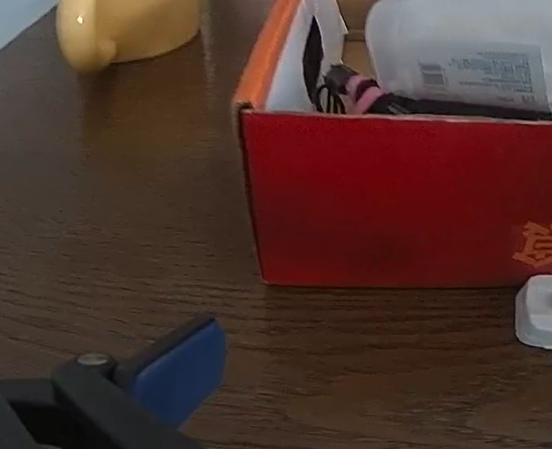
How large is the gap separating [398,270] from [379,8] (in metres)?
0.104

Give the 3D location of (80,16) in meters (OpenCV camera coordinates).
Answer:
(-0.114, -0.111, 0.317)

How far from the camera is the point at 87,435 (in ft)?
0.286

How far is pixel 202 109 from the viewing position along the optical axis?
0.329 meters

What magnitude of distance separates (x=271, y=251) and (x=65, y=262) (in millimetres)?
93

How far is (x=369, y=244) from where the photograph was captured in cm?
19.6

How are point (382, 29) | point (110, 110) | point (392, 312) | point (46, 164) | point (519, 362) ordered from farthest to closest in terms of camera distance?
point (110, 110) → point (46, 164) → point (382, 29) → point (392, 312) → point (519, 362)

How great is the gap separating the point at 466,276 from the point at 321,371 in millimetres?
59

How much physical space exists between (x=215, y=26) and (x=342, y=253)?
0.279 meters

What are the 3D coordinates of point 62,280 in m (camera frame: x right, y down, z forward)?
(-0.086, 0.023, 0.233)

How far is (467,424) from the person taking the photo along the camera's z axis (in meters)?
0.167

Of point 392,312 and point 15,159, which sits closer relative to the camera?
point 392,312

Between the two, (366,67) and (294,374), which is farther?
(366,67)

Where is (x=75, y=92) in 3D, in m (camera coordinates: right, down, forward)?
(-0.127, -0.078, 0.360)

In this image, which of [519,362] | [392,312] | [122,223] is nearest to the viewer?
[519,362]

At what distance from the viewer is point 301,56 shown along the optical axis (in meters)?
0.254

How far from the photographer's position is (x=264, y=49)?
206 mm

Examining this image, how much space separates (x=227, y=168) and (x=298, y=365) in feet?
0.388

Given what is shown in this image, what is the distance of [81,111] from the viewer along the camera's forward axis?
1.117 ft

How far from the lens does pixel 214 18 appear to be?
43.7cm

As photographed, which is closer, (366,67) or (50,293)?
(50,293)

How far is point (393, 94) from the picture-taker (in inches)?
9.29
